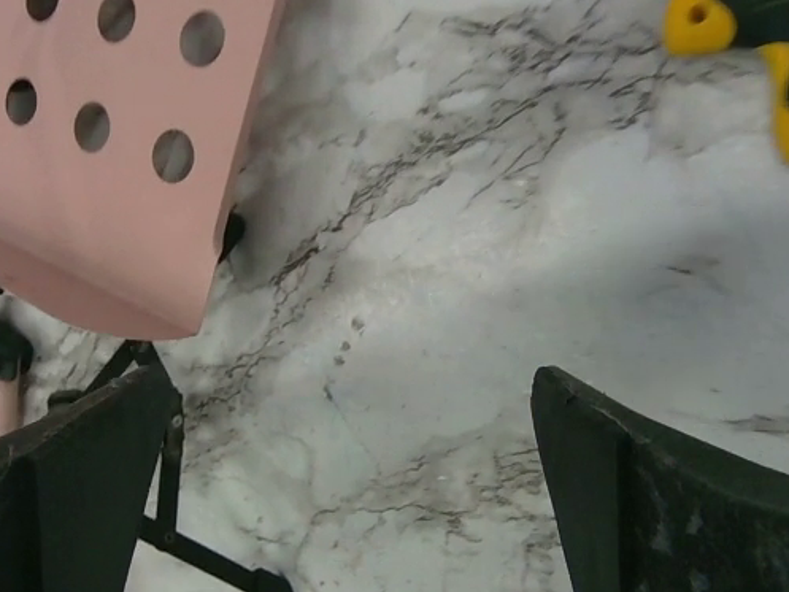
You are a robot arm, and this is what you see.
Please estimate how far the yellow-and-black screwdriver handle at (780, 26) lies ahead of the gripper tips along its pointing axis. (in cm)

7 cm

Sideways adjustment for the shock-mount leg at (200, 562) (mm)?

69 mm to the left

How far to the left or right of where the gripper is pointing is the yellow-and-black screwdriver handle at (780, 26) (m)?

0.11 m to the right

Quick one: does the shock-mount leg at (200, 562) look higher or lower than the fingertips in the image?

lower

